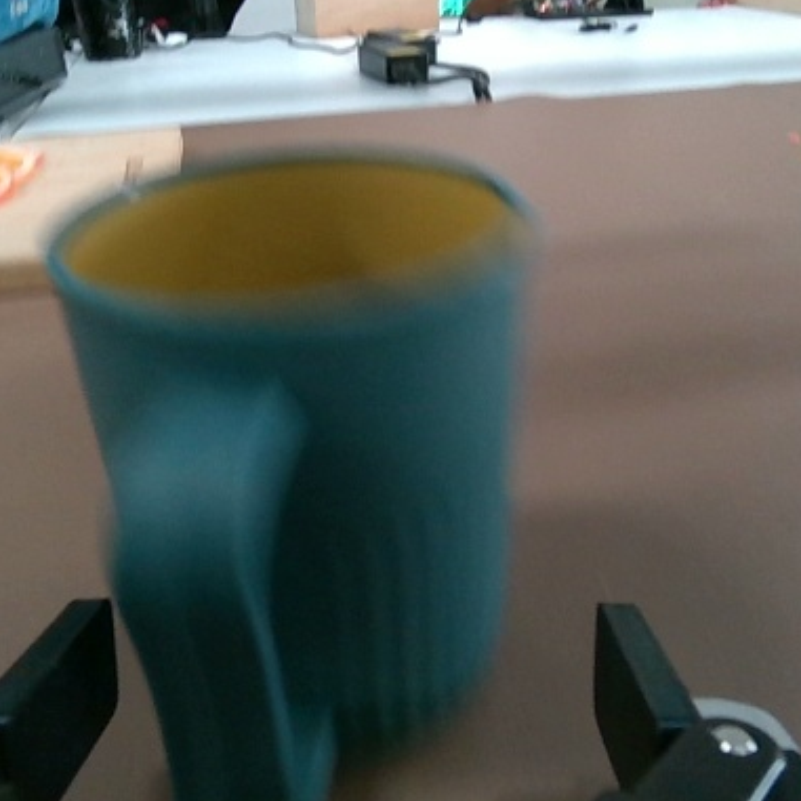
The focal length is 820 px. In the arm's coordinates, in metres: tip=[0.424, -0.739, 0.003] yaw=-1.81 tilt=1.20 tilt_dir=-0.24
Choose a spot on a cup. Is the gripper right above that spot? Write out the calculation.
Cup: at (295, 322)
Going straight down, the gripper lands at: (357, 681)
Gap right in the picture: about -0.002 m
Gap up in the picture: about -0.025 m, after correcting for the viewing angle (in raw pixels, the point is above the landing spot)
Picture right, in the arm's axes = (cos(yaw), sin(yaw)) = (cos(-1.81), sin(-1.81)) = (-0.237, -0.972)
Picture up, in the arm's axes = (-sin(yaw), cos(yaw)) = (0.972, -0.237)
Move = gap right * picture right + gap up * picture up = -0.002 * (-0.237, -0.972) + (-0.025) * (0.972, -0.237) = (-0.024, 0.008) m
Goal = tip + move = (0.424, -0.739) + (-0.024, 0.008) = (0.400, -0.731) m
Distance to move = sqrt((-0.024)^2 + 0.008^2) = 0.025 m
Lined up (within 0.02 m)? 0.025 >= 0.02, so no
